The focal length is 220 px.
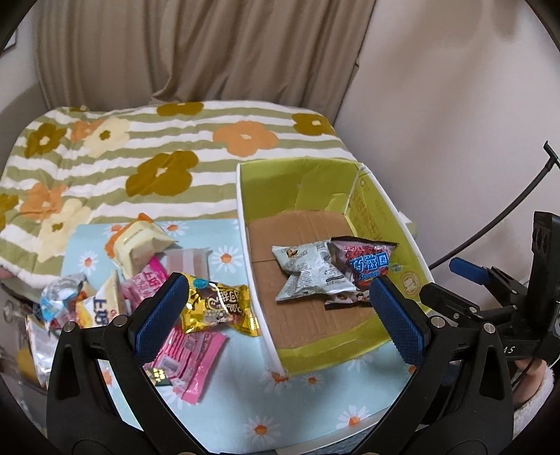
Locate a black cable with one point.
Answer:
(503, 214)

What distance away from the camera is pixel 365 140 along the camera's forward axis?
3.700ft

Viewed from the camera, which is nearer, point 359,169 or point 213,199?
point 359,169

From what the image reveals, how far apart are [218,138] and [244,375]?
0.896 m

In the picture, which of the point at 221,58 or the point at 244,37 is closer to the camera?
the point at 244,37

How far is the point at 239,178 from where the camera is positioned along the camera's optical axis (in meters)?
0.325

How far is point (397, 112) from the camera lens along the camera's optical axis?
87.2 centimetres

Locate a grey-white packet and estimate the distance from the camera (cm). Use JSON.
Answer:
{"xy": [308, 269], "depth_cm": 29.9}

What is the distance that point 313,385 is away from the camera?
25.3cm

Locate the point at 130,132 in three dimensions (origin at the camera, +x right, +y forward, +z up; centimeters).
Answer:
(-73.3, 80.9, 40.8)

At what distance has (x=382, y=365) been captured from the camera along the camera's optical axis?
0.280 meters

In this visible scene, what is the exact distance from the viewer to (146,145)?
78.8cm

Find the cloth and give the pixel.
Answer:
(245, 403)

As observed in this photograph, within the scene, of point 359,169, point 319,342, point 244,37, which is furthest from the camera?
point 244,37

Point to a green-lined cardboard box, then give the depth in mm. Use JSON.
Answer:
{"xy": [368, 195], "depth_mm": 388}

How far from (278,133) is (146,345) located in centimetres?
104.2

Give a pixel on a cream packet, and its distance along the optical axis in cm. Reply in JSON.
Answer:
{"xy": [140, 245], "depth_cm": 29.6}

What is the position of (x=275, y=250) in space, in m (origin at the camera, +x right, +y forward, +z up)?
(-0.008, 0.377, -0.061)

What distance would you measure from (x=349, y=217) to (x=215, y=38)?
1192 millimetres

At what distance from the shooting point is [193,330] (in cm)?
23.5

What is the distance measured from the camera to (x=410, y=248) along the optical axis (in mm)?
293

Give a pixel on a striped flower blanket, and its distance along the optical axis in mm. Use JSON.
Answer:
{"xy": [140, 157], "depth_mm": 739}

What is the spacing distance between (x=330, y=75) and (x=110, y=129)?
4.420ft
